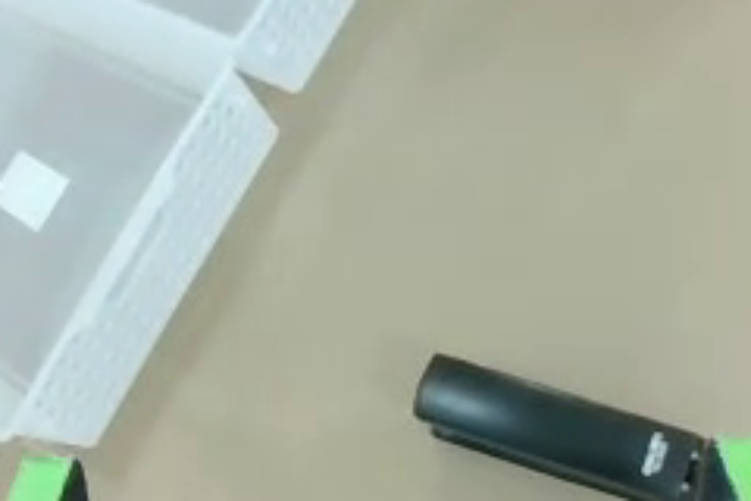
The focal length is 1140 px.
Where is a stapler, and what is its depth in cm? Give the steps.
Location: (564, 439)
Edges: (546, 475), (571, 394)
Size in pixels = √((571 - 546)² + (475 - 394)²) = 85 px
Physical size ≈ 3.3 cm
Depth = focal length × physical size / size in pixels = 1140 × 3.3 / 85 = 44.3 cm
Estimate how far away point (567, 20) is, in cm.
55.2
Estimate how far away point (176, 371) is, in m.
0.556
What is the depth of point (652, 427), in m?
0.419
